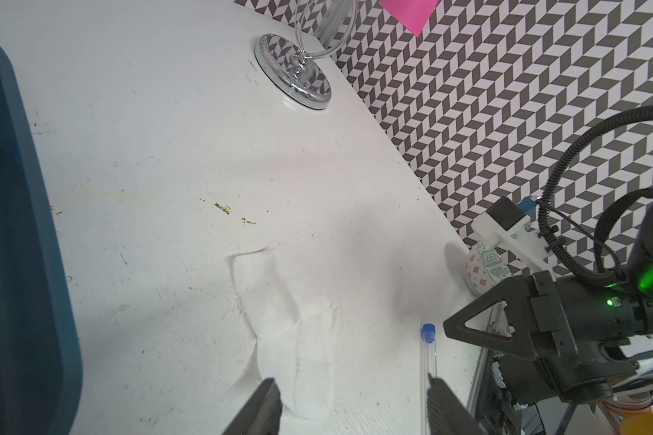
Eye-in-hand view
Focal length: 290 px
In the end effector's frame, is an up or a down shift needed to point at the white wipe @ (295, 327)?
Down
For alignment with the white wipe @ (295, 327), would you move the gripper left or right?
Left
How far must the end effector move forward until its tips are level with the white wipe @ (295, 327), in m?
0.128 m
